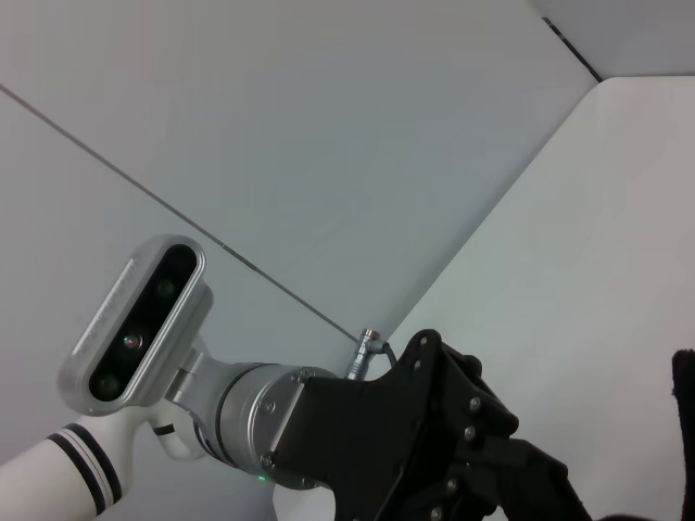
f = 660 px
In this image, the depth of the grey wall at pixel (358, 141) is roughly 0.711 m.
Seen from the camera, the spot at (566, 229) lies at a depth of 0.627 m.
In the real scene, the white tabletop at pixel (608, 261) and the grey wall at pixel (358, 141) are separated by 0.291 m, point to point.
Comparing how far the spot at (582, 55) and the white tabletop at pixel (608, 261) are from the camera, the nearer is the white tabletop at pixel (608, 261).
